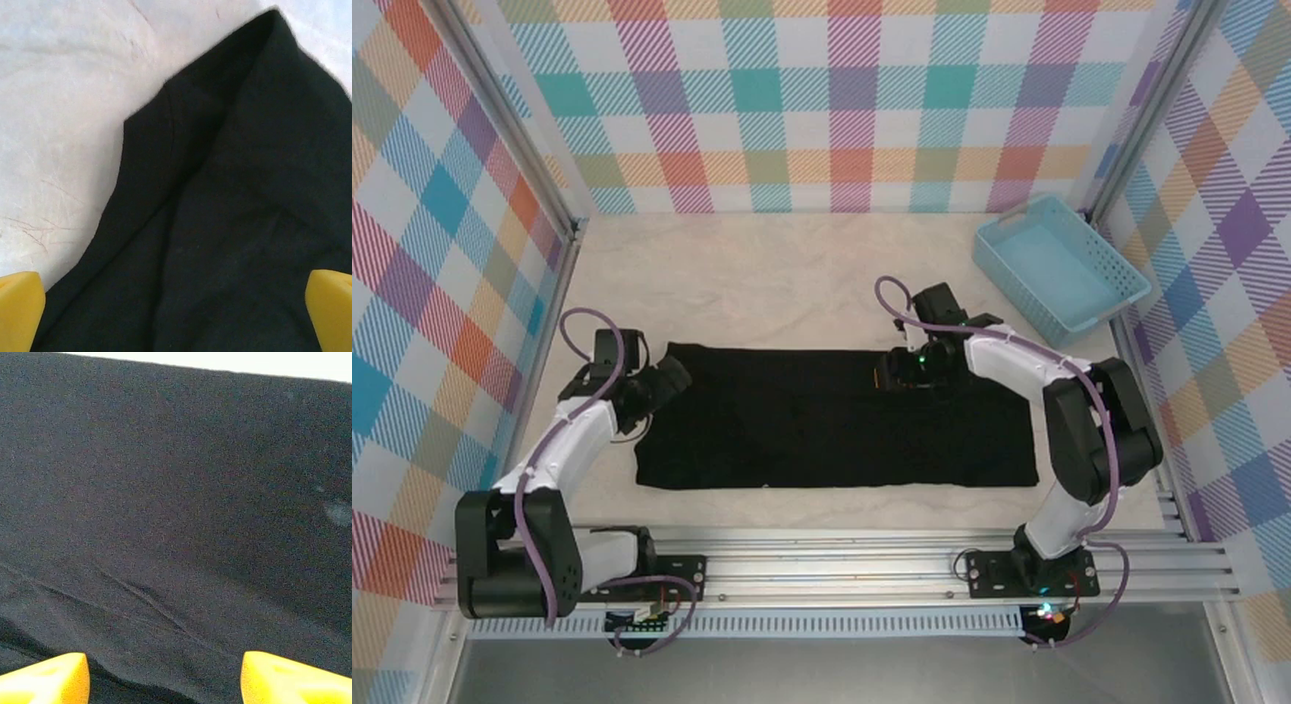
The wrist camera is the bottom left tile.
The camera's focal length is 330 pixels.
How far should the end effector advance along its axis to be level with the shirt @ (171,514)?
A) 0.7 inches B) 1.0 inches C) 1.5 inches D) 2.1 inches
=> D)
